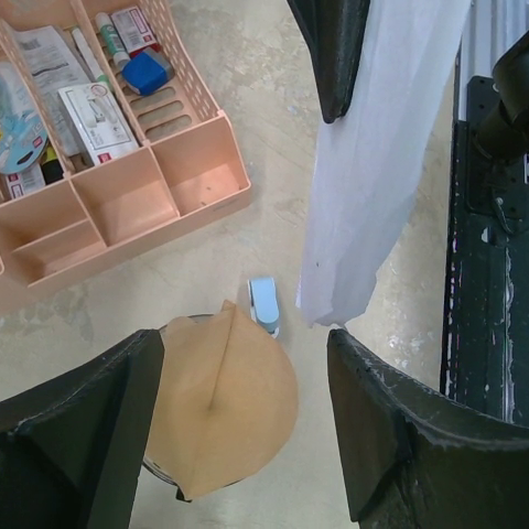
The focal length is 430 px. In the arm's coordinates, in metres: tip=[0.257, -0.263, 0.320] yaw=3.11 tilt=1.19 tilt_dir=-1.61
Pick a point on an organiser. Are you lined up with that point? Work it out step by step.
Organiser: at (6, 258)
Where the gripper would land if it went straight down: (245, 384)
Gap right in the image ~ -0.216 m
Gap up in the image ~ 0.114 m
Image right, in the arm's axes = (cos(yaw), sin(yaw)) = (cos(3.11), sin(3.11)) = (-1.000, 0.032)
Image up, in the arm's axes = (-sin(yaw), cos(yaw)) = (-0.032, -1.000)
Move = gap right * image right + gap up * image up = -0.216 * (-1.000, 0.032) + 0.114 * (-0.032, -1.000) = (0.212, -0.121) m
Goal = tip + move = (0.257, -0.263) + (0.212, -0.121) = (0.469, -0.384) m
Length of the move = sqrt(0.212**2 + (-0.121)**2) = 0.244 m
Lined up (within 0.02 m)? 0.244 >= 0.02, so no
